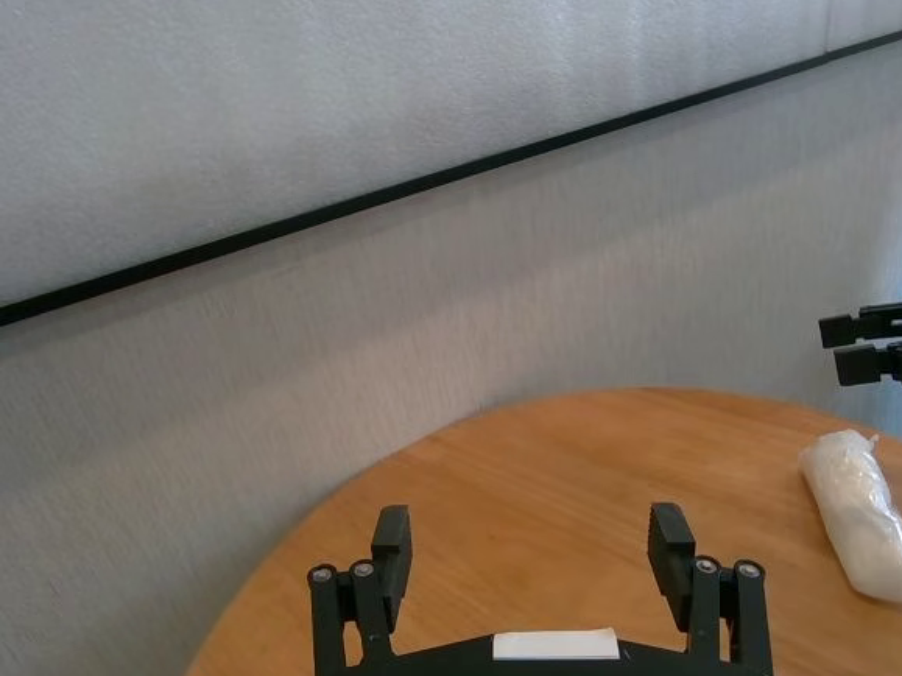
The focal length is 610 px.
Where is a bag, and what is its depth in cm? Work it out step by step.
Pixel: (860, 511)
Edge pixels: (832, 434), (889, 602)
Span in pixels = √((889 - 832)² + (602 - 434)²) = 177 px
True span ≈ 12.4 cm
Distance from the camera = focal length × true span / span in pixels = 610 × 12.4 / 177 = 42.7 cm
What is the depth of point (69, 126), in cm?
35.5
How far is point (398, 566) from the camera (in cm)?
15.1
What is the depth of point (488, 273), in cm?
58.4
